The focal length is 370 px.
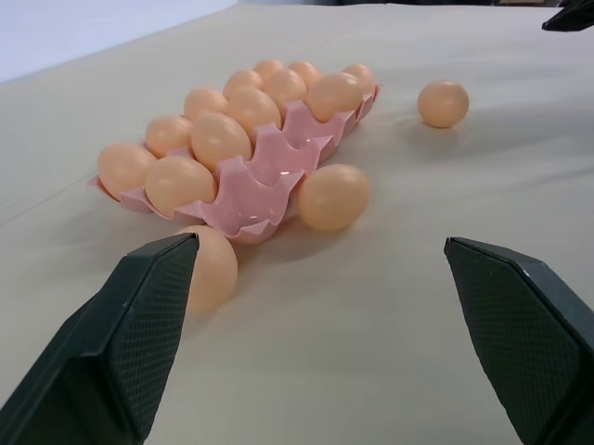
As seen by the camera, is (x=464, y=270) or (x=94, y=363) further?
(x=464, y=270)

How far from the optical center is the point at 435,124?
31.2 cm

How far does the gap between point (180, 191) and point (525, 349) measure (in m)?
0.181

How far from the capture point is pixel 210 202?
21.8cm

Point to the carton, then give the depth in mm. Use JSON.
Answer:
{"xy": [254, 191], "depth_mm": 222}

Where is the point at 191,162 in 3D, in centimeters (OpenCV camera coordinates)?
(-6.2, -3.6, 21.6)

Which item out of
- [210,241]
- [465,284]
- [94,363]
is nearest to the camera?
[94,363]

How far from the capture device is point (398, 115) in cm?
35.1

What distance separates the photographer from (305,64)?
32.8cm

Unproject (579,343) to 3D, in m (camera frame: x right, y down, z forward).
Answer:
(0.045, 0.019, 0.057)

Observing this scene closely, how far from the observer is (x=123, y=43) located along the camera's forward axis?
69.4cm

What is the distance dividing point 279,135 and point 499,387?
0.210 metres

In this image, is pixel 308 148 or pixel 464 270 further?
pixel 308 148

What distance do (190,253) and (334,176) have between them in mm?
130

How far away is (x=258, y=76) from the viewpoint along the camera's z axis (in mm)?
316

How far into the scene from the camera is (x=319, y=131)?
28.2 cm

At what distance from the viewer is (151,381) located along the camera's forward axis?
71mm
